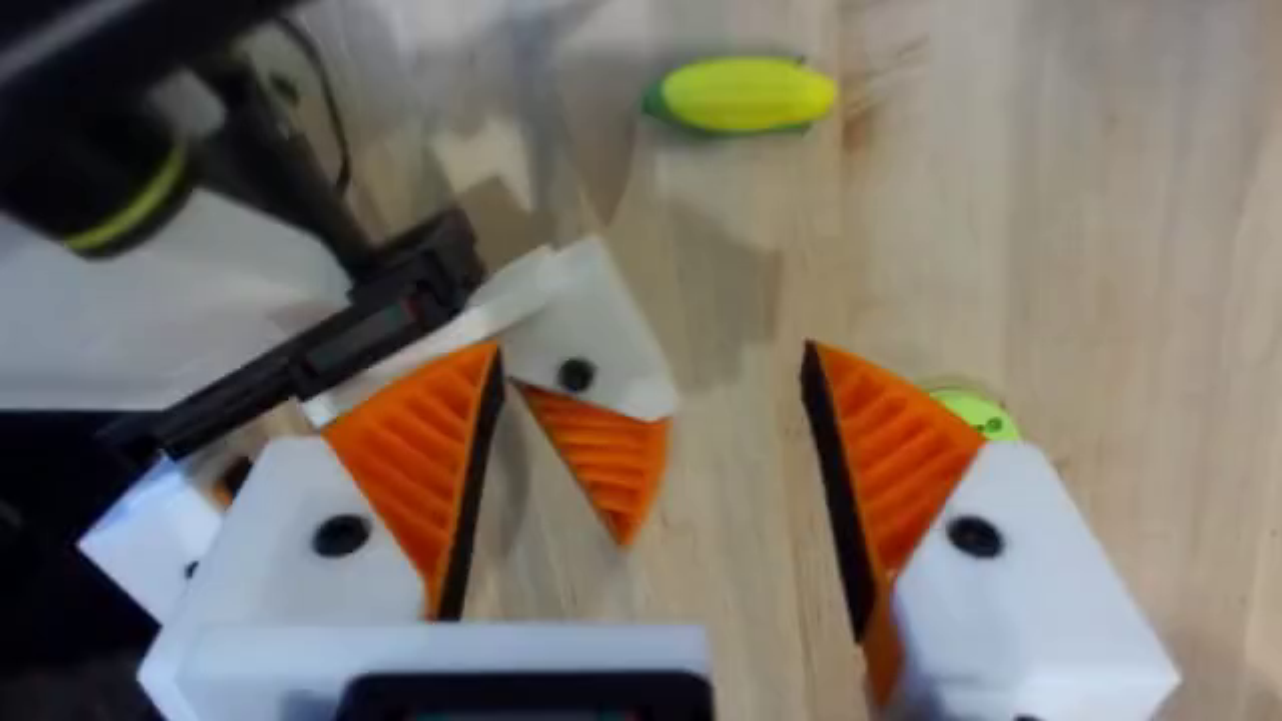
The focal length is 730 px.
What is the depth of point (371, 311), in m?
0.183
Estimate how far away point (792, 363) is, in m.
0.412
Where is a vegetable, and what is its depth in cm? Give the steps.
Pixel: (742, 91)
Endpoints: (644, 97), (834, 97)
Apparent span = 834 - 644 = 190 px
True span ≈ 8.9 cm
Distance = focal length * true span / apparent span = 730 * 8.9 / 190 = 34.2 cm
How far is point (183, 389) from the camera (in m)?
0.177
